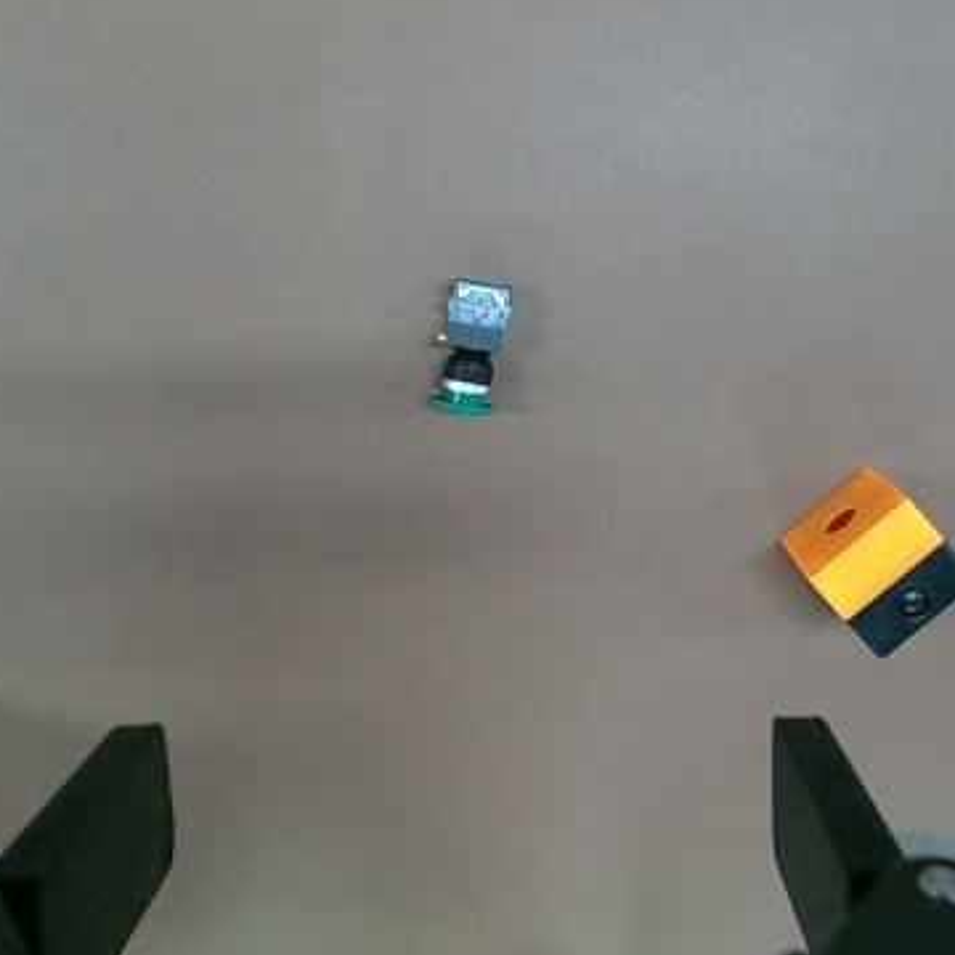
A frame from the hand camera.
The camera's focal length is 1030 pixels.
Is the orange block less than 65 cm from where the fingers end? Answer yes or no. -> yes
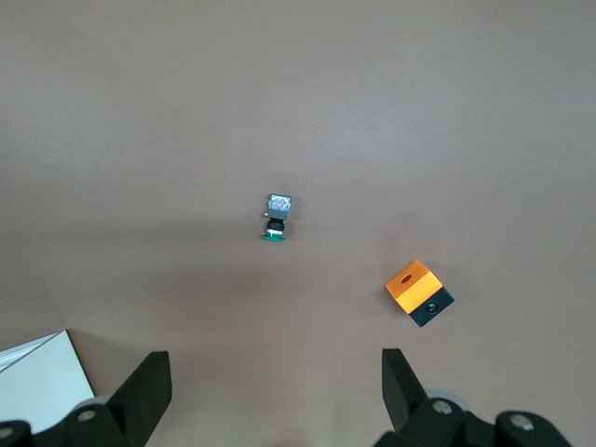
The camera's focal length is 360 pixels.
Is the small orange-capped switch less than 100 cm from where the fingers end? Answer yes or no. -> yes
